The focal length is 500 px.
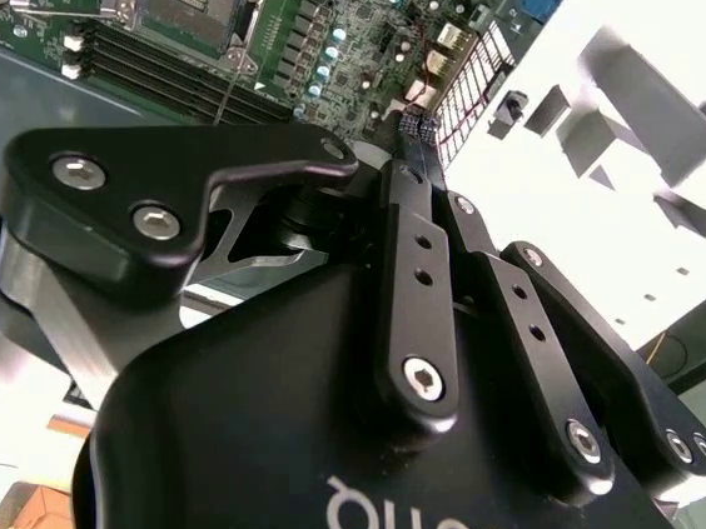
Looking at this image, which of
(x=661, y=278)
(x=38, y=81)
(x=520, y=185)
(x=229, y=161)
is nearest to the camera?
(x=229, y=161)

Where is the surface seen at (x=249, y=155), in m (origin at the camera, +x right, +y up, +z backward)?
(-0.021, 0.022, -0.100)

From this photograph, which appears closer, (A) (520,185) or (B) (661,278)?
(A) (520,185)

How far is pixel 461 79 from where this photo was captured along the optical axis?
0.28m

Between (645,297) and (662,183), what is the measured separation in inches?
5.66

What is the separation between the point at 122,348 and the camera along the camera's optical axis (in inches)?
2.85

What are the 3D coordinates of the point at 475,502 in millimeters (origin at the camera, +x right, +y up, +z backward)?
(17, -32, -68)

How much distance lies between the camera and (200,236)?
0.08m

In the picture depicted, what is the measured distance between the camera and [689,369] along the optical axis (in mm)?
1706

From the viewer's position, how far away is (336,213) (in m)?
0.12

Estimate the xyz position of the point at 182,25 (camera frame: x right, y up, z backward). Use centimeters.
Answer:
(-10.8, 15.2, -31.1)

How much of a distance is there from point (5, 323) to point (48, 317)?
16 millimetres

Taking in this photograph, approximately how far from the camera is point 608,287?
468 mm

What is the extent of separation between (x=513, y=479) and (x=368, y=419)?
0.03 meters

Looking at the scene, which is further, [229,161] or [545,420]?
[229,161]

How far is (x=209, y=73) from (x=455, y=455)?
32.3cm

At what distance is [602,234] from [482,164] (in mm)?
277

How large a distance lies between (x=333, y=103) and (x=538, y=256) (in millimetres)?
245

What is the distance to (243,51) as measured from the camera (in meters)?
0.32

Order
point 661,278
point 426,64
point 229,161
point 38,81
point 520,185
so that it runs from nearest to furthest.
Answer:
point 229,161 < point 426,64 < point 38,81 < point 520,185 < point 661,278

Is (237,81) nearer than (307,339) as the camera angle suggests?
No

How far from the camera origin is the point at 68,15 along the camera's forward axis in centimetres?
31.3

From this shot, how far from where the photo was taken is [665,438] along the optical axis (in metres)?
0.09
